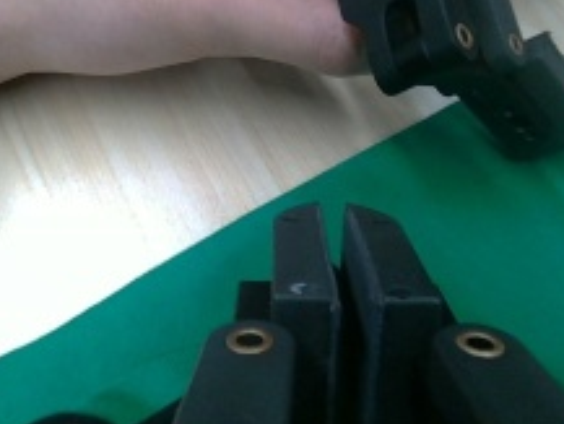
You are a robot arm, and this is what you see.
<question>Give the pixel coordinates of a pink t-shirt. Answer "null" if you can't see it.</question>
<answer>null</answer>
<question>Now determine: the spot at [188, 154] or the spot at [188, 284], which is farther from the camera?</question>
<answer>The more distant is the spot at [188, 154].</answer>
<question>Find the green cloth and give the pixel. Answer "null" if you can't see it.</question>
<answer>[557, 287]</answer>
